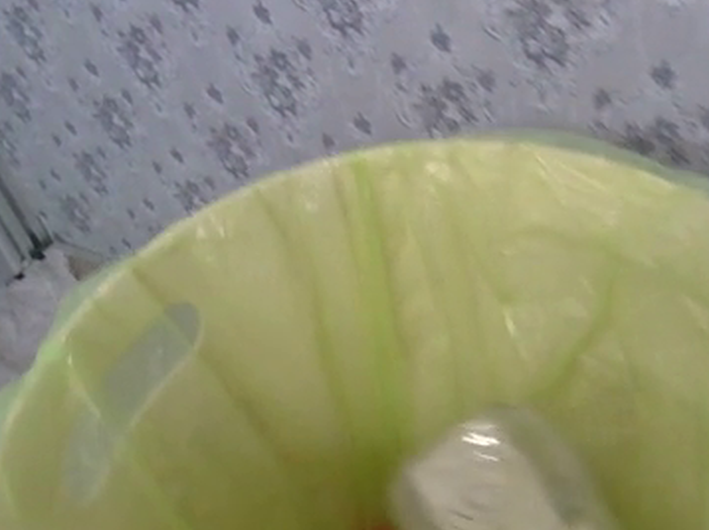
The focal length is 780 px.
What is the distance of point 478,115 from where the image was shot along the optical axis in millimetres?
436

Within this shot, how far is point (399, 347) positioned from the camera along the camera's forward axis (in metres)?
0.374

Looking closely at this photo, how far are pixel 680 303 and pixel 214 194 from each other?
41.2cm

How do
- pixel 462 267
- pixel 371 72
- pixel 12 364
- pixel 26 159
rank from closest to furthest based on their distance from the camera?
pixel 462 267 < pixel 371 72 < pixel 12 364 < pixel 26 159

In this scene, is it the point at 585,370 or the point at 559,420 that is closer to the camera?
the point at 585,370

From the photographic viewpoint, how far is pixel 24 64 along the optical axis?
2.071 ft

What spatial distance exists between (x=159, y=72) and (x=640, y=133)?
330 mm

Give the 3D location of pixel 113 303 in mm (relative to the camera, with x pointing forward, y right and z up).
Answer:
(274, -84, -14)

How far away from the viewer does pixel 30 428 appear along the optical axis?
0.788 ft

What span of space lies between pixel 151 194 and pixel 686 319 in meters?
0.487

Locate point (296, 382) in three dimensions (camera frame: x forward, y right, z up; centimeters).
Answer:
(36.1, -2.7, -5.6)

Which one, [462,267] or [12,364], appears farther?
[12,364]

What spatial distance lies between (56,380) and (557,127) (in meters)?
0.283

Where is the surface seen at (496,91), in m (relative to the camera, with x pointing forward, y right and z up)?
(0.420, 0.076, 0.092)

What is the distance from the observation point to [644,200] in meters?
0.274

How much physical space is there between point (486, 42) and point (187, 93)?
0.776 ft

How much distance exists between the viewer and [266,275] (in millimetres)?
320

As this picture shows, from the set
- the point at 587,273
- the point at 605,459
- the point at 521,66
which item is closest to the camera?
the point at 587,273

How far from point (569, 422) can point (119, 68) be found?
40.3 centimetres

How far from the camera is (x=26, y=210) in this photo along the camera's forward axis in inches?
31.25

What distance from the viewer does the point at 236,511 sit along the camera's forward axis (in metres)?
0.354

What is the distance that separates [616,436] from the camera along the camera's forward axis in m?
0.352

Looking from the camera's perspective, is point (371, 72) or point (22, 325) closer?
point (371, 72)
